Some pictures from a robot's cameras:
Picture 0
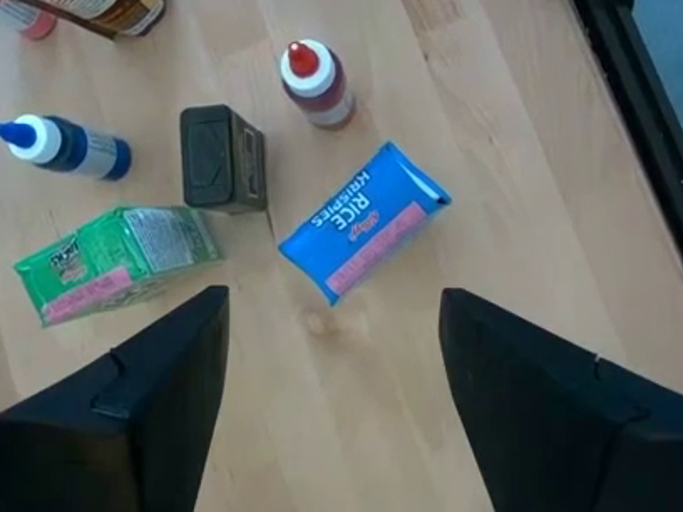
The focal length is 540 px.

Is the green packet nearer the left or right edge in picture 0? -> left
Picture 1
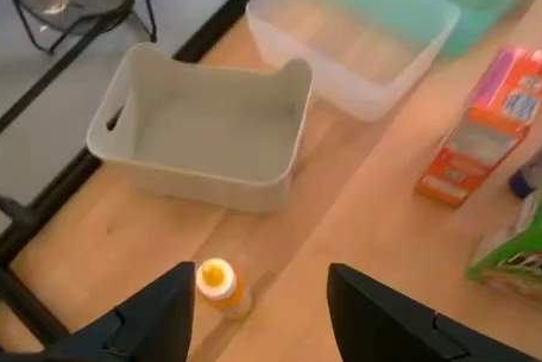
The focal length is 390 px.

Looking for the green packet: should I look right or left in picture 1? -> right
